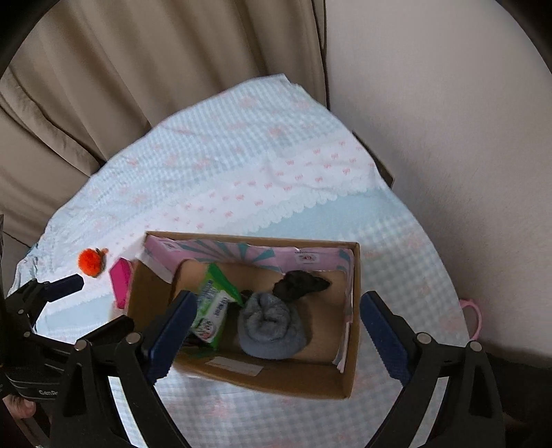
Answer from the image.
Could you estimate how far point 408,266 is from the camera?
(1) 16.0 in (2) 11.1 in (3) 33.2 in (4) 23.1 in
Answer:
(2) 11.1 in
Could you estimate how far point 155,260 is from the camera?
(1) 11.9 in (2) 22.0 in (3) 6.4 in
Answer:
(1) 11.9 in
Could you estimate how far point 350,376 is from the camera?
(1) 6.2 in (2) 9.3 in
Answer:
(1) 6.2 in
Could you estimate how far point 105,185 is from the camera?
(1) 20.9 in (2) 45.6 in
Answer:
(1) 20.9 in
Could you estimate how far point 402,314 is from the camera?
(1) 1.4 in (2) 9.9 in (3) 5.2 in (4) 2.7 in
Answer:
(2) 9.9 in
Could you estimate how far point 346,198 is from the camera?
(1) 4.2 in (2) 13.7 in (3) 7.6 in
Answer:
(2) 13.7 in
